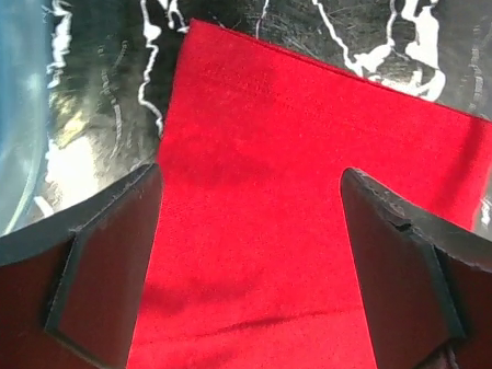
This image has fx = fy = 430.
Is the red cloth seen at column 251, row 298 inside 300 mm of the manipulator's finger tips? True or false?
true
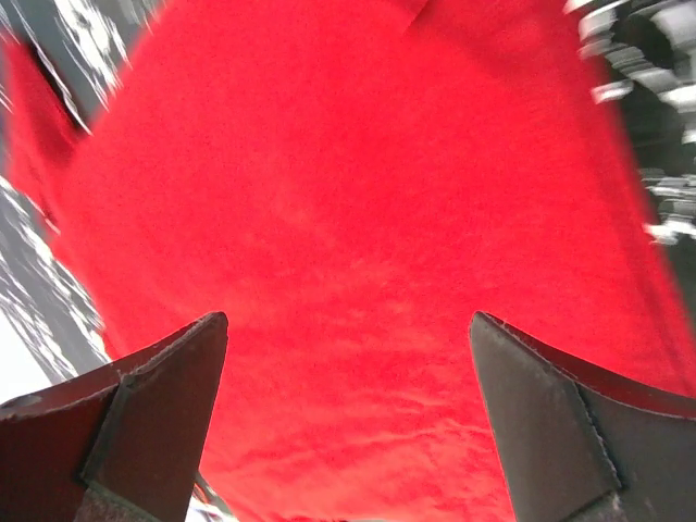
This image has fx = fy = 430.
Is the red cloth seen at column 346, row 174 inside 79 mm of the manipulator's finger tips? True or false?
false
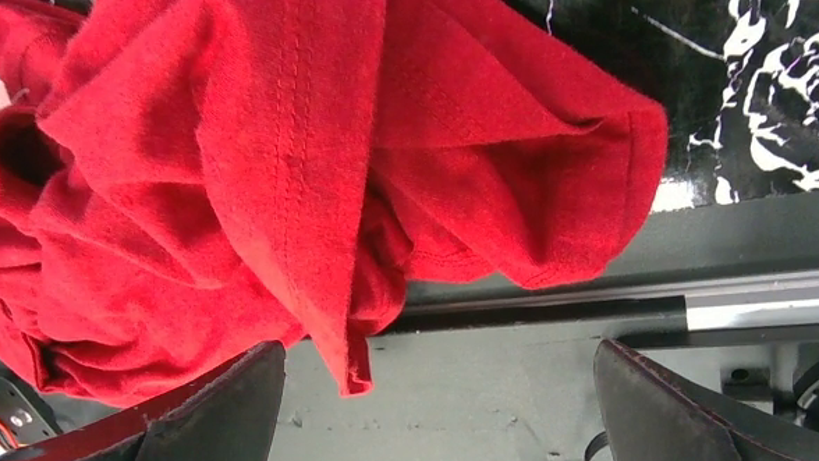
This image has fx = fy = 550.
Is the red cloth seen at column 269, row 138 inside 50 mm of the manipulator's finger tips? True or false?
false
